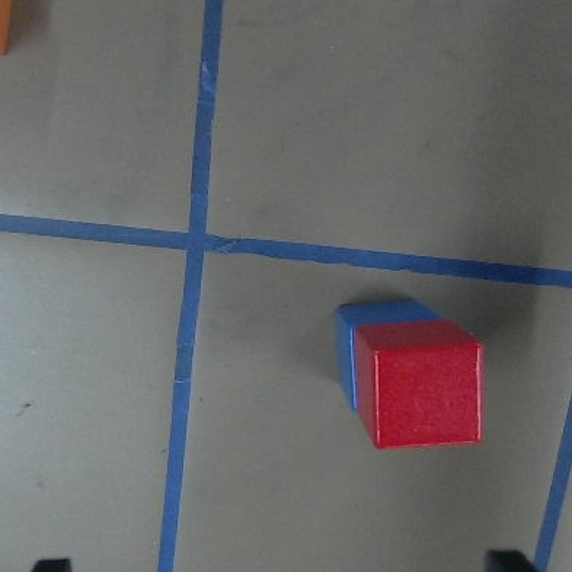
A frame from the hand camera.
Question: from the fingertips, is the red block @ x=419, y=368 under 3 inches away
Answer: no

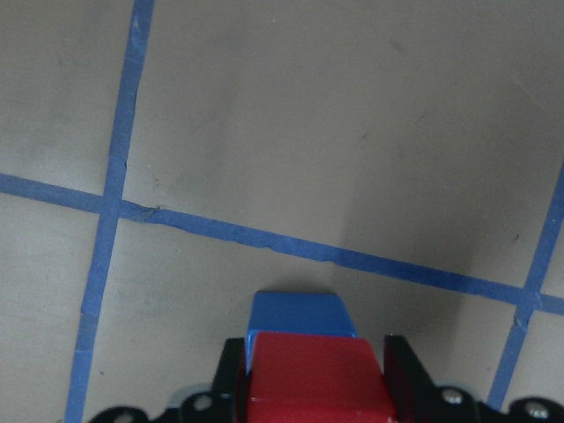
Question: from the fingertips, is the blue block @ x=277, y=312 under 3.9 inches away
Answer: yes

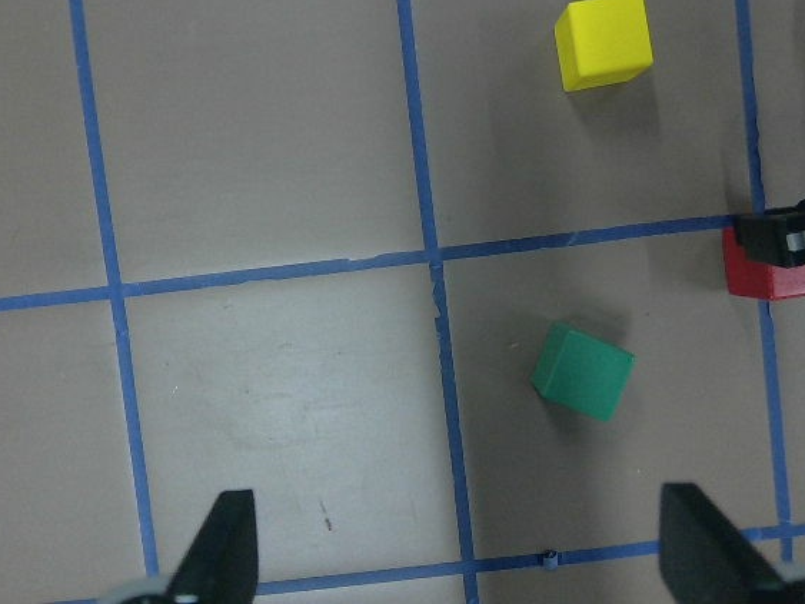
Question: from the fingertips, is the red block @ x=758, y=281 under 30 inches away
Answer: yes

